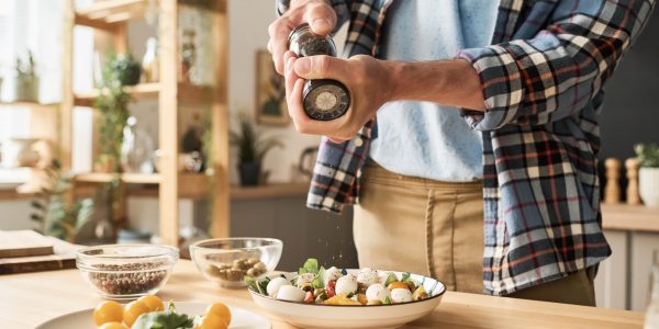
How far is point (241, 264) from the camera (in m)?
1.06
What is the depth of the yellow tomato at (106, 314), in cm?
71.9
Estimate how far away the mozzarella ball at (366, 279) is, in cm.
85.8
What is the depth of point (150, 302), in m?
0.74
